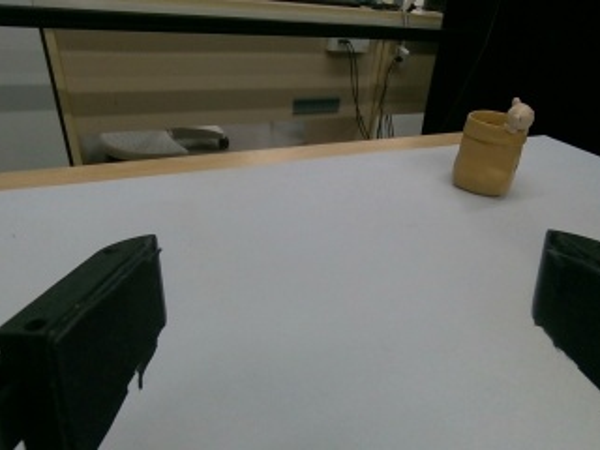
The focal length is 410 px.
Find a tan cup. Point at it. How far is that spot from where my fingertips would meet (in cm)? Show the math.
Where the fingertips would meet: pixel (340, 252), depth ≈ 11.4 cm
Tan cup: pixel (488, 154), depth ≈ 43.8 cm
Ahead = object depth - fingertip depth = 43.8 - 11.4 = 32.4 cm
Right of the fingertips ≈ 18.7 cm
Down from the fingertips ≈ -8.4 cm
Total distance = √(ahead² + right² + down²) = √(32.4² + 18.7² + (-8.4)²) = 38.3 cm
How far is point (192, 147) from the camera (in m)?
2.083
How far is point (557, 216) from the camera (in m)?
0.431
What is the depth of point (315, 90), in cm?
160.9
